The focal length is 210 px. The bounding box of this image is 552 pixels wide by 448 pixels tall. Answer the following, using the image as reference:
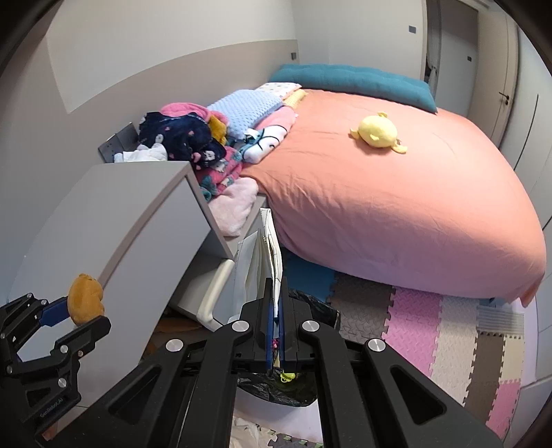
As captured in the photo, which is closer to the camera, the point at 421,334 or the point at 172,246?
the point at 172,246

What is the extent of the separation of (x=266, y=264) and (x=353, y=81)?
5.780 feet

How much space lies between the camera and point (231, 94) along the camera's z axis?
90.4 centimetres

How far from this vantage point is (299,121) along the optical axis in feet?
3.293

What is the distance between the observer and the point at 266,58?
133.0 cm

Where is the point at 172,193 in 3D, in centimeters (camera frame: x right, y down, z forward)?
(-17.9, -6.5, 33.0)

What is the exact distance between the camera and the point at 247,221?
0.672 metres

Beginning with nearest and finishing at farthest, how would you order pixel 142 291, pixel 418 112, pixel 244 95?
pixel 142 291, pixel 244 95, pixel 418 112

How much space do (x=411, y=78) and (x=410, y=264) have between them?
1699 mm

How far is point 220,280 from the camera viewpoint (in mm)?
549

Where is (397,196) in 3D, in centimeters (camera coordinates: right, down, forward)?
(41.2, -12.0, 62.7)

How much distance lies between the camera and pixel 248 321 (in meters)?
0.085

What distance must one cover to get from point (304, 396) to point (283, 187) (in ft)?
2.295

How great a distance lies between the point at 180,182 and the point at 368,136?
774 millimetres

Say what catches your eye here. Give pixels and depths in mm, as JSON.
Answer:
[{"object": "folded white paper", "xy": [264, 255], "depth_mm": 126}]

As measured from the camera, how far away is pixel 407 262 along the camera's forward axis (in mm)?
698

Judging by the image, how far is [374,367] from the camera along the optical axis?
5.3cm

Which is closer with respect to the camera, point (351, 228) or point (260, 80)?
point (351, 228)
